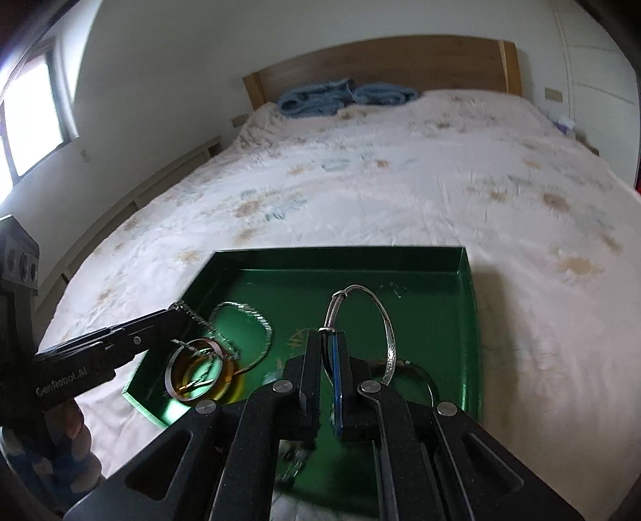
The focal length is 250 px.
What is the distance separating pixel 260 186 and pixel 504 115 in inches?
41.67

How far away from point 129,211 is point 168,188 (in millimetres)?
348

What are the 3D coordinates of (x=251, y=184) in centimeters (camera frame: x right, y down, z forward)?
(-19.8, -23.3, 60.1)

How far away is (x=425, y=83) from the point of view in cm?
105.8

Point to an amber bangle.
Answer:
(200, 372)

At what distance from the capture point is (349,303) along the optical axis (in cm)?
23.3

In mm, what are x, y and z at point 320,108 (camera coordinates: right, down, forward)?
(-33, -863, 1094)

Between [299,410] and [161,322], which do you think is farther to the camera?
[161,322]

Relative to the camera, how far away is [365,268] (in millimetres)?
256

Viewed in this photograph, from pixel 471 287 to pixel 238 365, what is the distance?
21.4 centimetres

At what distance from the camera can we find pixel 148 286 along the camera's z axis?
0.36 meters

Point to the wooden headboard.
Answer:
(400, 55)

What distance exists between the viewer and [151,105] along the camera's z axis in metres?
1.08

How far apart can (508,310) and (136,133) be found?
6.186 feet

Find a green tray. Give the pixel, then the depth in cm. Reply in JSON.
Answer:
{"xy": [464, 304], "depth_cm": 18.8}

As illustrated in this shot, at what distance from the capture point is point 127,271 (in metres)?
0.45

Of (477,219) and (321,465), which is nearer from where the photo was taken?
(321,465)

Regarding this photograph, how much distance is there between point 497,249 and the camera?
0.747 ft

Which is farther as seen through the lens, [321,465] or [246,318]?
[246,318]

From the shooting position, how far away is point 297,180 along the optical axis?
0.52m

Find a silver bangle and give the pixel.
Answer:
(384, 320)

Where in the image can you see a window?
(28,120)
